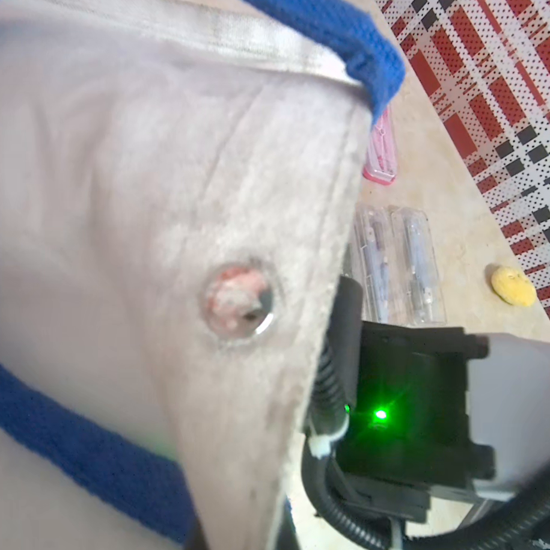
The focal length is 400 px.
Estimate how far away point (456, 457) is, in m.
0.16
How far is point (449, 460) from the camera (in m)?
0.16
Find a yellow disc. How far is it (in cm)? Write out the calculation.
Position in the image: (515, 289)
Edge pixels: (496, 269), (531, 305)
Span in the image = sqrt((531 - 496)**2 + (305 - 269)**2) = 50 px
Real span ~ 7.0 cm
Distance from the camera = focal length * real span / span in the image = 400 * 7.0 / 50 = 56.0 cm
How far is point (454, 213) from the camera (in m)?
0.57
